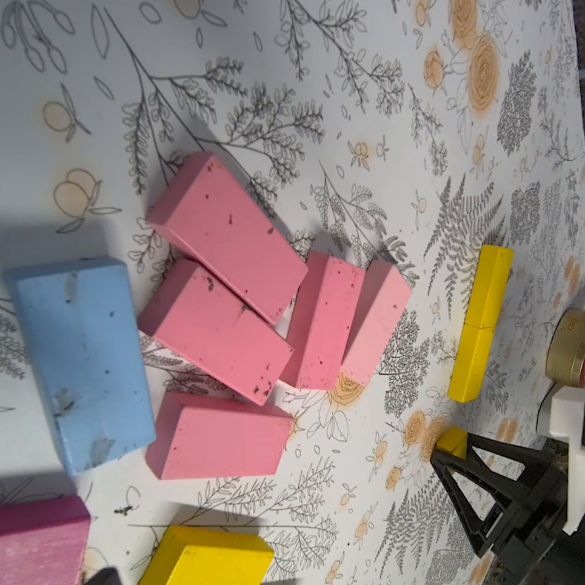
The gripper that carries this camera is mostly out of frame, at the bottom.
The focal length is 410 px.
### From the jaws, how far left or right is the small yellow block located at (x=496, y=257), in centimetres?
13.6 centimetres to the right

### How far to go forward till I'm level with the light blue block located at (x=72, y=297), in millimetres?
47 millimetres

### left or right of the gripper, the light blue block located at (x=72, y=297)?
left

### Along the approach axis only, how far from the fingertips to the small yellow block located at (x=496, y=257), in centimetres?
24.6 centimetres

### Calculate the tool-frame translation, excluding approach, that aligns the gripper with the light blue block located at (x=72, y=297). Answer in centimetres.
7.0 centimetres to the left, 4.9 centimetres up

